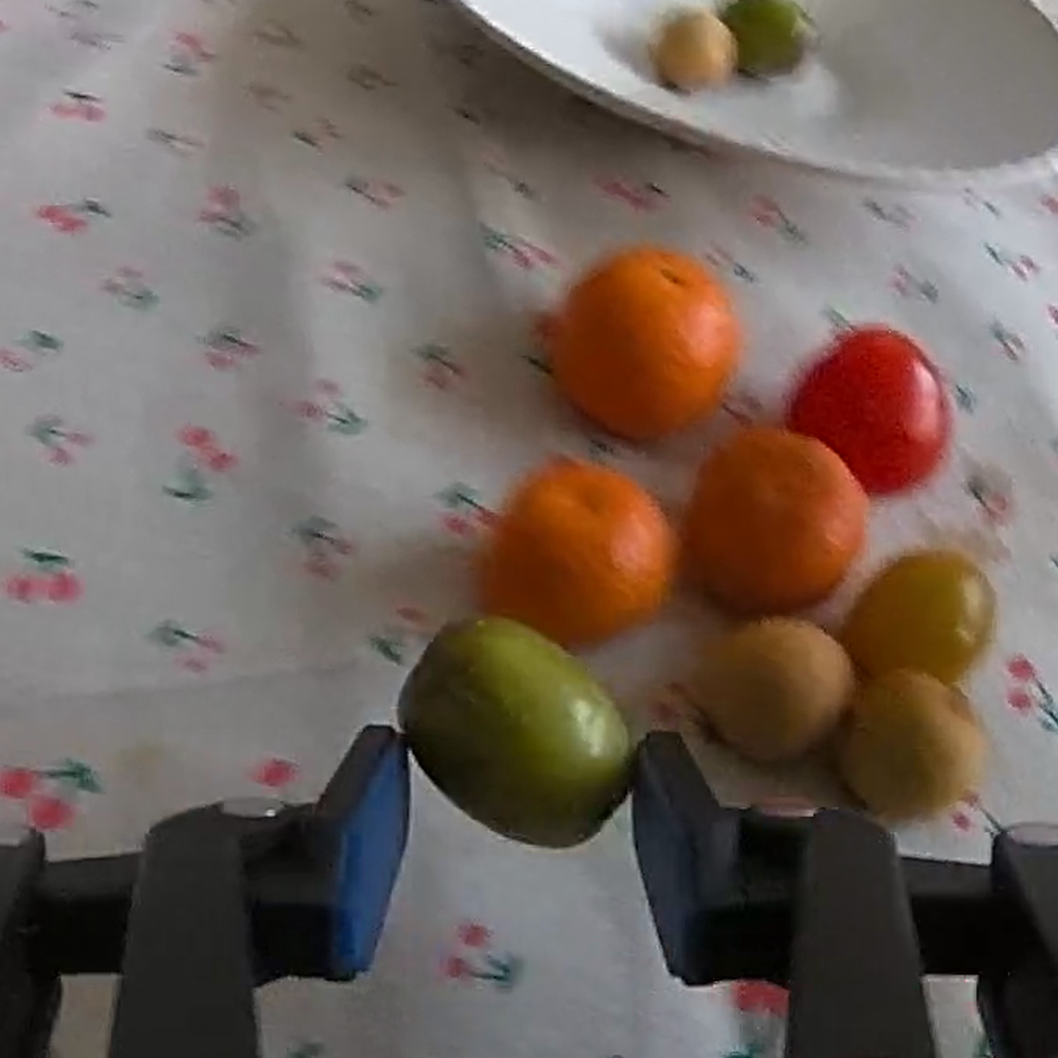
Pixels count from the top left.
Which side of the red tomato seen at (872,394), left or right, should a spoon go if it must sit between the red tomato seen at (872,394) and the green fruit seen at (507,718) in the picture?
left

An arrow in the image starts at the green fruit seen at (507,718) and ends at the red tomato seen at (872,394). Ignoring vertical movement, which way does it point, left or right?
right

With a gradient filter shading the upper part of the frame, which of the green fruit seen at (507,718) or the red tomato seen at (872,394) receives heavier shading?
the red tomato

